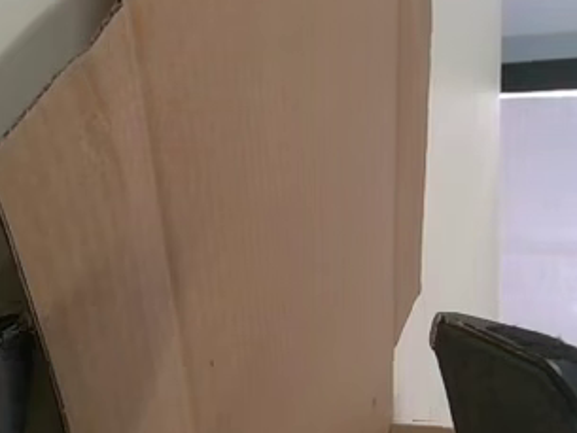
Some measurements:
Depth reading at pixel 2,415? 0.075m
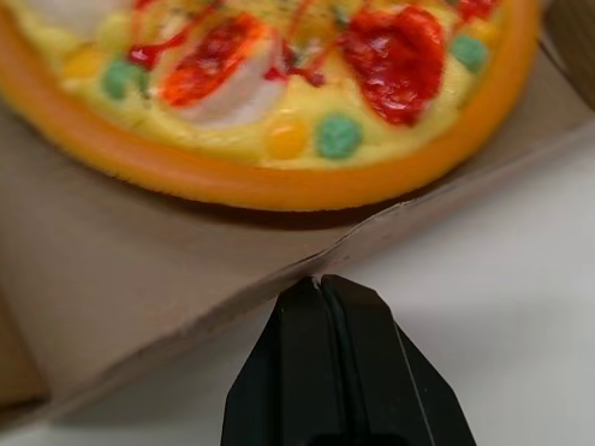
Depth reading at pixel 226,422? 0.061m
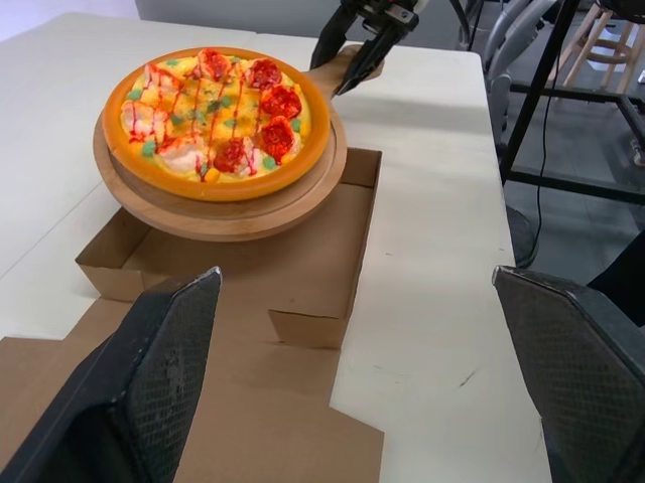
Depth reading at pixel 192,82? 0.314m
